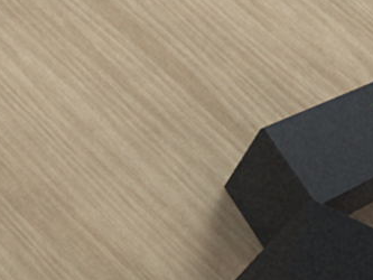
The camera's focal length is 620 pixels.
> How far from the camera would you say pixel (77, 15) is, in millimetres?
Approx. 304 millimetres
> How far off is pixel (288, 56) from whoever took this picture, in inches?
Approx. 12.7 inches
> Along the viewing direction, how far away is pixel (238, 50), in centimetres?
Approx. 31.7 centimetres
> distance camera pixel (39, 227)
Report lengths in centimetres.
Approx. 24.2 centimetres
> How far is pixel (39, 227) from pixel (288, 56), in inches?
Approx. 6.2 inches
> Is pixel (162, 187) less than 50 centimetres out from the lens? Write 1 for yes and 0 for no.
1
